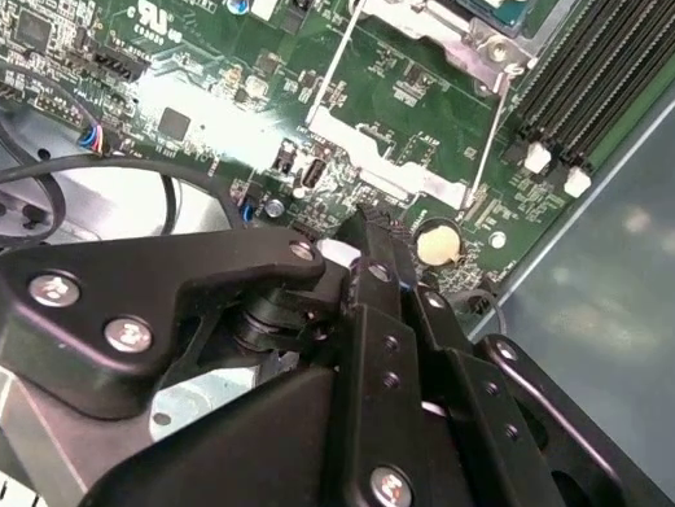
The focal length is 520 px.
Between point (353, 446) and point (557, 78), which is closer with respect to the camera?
point (353, 446)

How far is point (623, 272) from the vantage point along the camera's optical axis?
0.598 ft

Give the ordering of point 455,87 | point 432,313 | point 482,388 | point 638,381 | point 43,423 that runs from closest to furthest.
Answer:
point 43,423, point 482,388, point 432,313, point 638,381, point 455,87

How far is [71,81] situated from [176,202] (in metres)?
0.064

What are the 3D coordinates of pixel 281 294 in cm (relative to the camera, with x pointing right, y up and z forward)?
(-1.2, -0.9, 10.7)

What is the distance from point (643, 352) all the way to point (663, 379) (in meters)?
0.013

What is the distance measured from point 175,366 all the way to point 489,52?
15.8cm

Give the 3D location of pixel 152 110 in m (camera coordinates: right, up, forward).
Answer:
(-0.074, 0.057, 0.206)

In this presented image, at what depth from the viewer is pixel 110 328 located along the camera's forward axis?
0.221ft

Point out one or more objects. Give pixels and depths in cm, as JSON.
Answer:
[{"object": "coin battery", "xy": [439, 239], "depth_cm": 22.6}]

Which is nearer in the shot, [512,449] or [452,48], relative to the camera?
[512,449]

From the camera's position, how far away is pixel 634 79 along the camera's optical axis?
0.195 meters

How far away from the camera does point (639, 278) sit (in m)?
0.174

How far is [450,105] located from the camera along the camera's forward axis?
204 mm

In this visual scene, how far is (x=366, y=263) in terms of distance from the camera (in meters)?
0.125

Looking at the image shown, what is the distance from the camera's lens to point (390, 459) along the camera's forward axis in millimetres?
66

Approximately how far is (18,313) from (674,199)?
7.63 inches

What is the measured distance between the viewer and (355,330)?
0.302 feet
